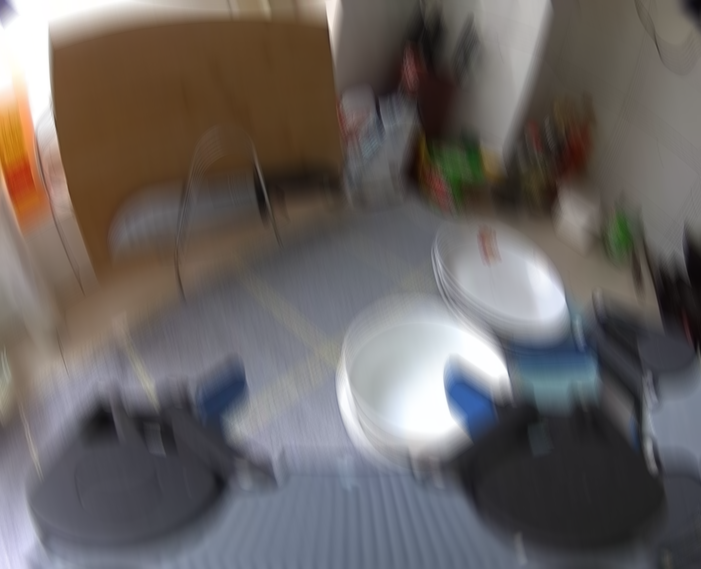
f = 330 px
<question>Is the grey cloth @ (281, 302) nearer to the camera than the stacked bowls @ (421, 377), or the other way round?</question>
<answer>stacked bowls</answer>
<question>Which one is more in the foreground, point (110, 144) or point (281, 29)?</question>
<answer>point (110, 144)</answer>
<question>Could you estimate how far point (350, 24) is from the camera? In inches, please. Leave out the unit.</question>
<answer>15.6</answer>
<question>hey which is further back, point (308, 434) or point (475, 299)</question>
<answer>point (475, 299)</answer>
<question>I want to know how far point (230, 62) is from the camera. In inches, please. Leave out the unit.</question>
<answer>10.8</answer>
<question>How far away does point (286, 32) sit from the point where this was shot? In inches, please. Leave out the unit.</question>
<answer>11.9</answer>
